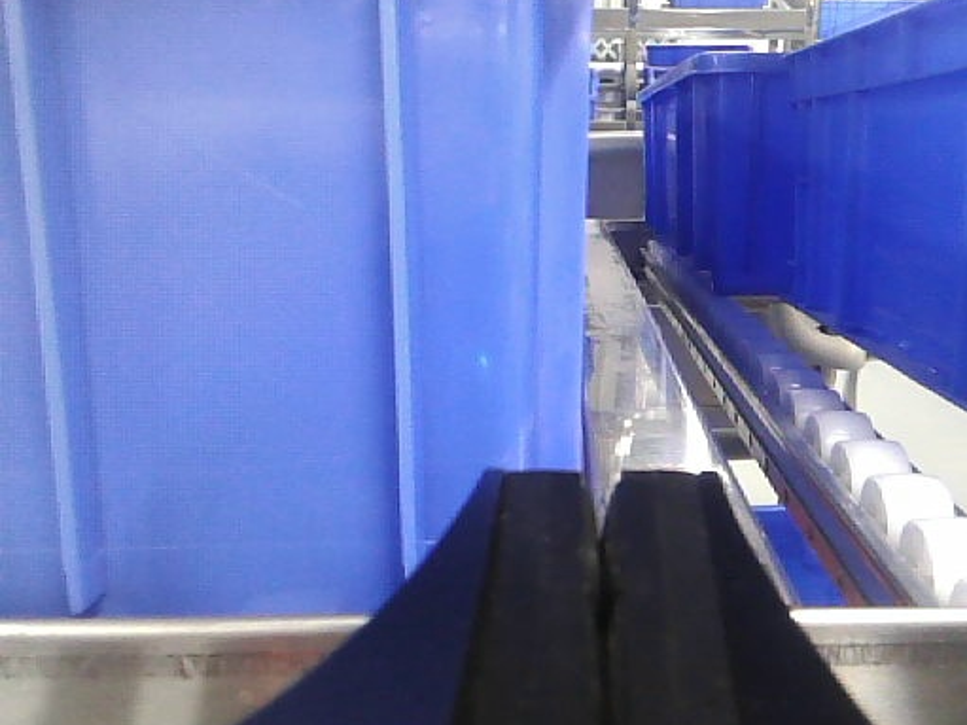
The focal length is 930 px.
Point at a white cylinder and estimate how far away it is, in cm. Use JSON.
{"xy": [894, 500], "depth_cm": 30.0}
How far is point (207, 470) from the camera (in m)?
0.20
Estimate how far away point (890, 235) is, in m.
0.45
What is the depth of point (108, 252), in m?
0.19
